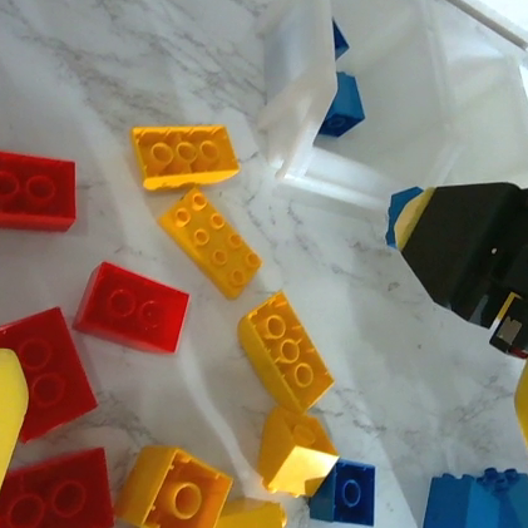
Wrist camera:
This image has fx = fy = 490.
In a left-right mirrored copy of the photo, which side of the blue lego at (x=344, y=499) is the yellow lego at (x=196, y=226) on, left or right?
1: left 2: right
2
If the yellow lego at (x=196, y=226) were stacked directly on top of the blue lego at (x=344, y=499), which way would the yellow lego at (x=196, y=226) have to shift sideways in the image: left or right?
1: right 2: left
1
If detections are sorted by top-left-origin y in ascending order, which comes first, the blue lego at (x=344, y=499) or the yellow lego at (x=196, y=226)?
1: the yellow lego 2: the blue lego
1
